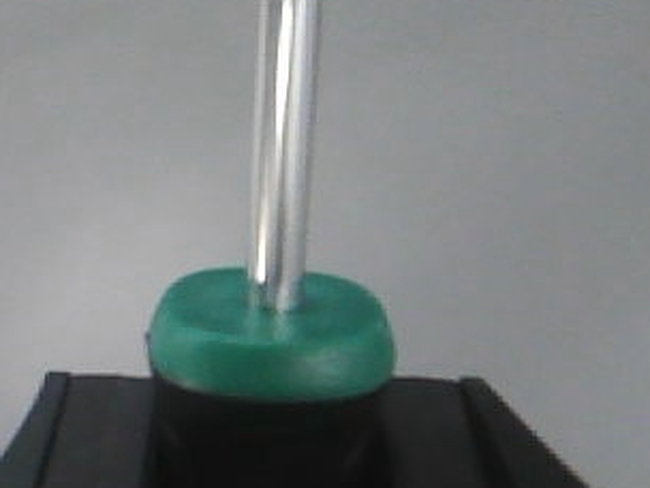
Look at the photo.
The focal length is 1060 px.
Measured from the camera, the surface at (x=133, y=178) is 4.7 feet away.
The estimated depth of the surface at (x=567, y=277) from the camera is 4.6 feet.
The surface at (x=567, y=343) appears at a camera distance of 4.4 feet.
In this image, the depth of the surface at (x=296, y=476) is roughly 0.3 feet.
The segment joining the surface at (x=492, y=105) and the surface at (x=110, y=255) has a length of 1.9 feet.
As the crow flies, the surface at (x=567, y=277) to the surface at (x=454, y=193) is 0.6 feet.
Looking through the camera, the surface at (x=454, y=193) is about 4.8 feet away.
